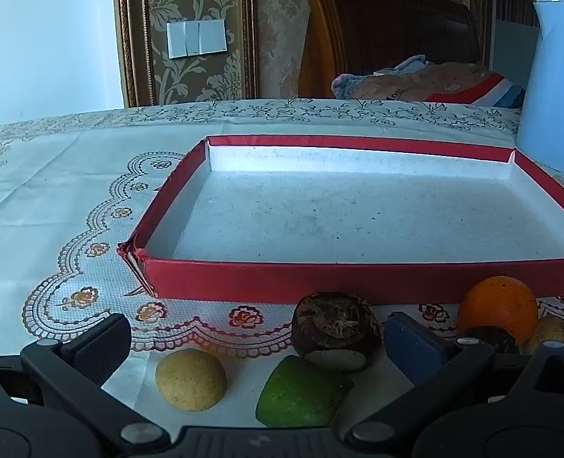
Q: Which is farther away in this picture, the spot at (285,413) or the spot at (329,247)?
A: spot at (329,247)
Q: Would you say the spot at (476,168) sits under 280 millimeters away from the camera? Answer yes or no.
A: No
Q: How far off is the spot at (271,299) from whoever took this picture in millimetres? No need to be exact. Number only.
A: 209
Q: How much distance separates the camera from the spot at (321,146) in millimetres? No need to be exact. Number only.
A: 357
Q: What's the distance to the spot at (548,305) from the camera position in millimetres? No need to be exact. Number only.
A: 207
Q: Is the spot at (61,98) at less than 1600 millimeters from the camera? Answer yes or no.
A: Yes
